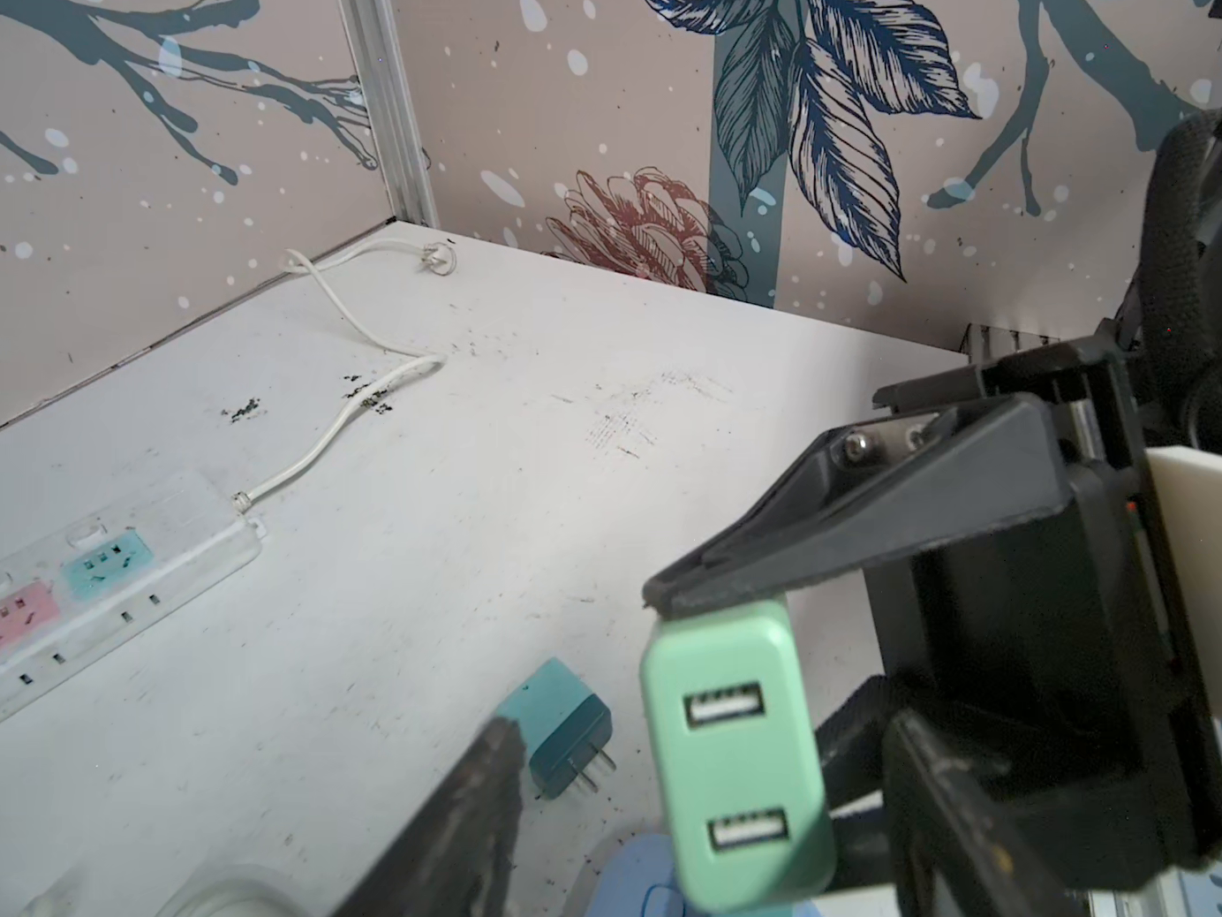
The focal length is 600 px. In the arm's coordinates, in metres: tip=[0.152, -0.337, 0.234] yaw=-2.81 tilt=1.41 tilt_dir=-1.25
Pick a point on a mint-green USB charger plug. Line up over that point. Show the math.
Mint-green USB charger plug: pixel (719, 668)
Where the gripper would land: (695, 744)
Error right in the image ~ 0.003 m
Error up in the image ~ 0.005 m
Image right, in the arm's axes = (cos(yaw), sin(yaw)) = (cos(-2.81), sin(-2.81)) = (-0.946, -0.326)
Image up, in the arm's axes = (-sin(yaw), cos(yaw)) = (0.326, -0.946)
Move = error right * image right + error up * image up = 0.003 * (-0.946, -0.326) + 0.005 * (0.326, -0.946) = (-0.001, -0.006) m
Goal = tip + move = (0.152, -0.337) + (-0.001, -0.006) = (0.151, -0.343) m
Distance to move = sqrt((-0.001)**2 + (-0.006)**2) = 0.006 m
Lined up to begin with (within 0.02 m)? 0.006 < 0.02, so yes
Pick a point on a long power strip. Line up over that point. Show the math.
Long power strip: pixel (136, 572)
Where the gripper would land: (695, 744)
Error right in the image ~ -0.305 m
Error up in the image ~ 0.174 m
Image right, in the arm's axes = (cos(yaw), sin(yaw)) = (cos(-2.81), sin(-2.81)) = (-0.946, -0.326)
Image up, in the arm's axes = (-sin(yaw), cos(yaw)) = (0.326, -0.946)
Move = error right * image right + error up * image up = -0.305 * (-0.946, -0.326) + 0.174 * (0.326, -0.946) = (0.345, -0.065) m
Goal = tip + move = (0.152, -0.337) + (0.345, -0.065) = (0.497, -0.402) m
Distance to move = sqrt(0.345**2 + (-0.065)**2) = 0.351 m
Lined up to begin with (within 0.02 m)? 0.351 >= 0.02, so no
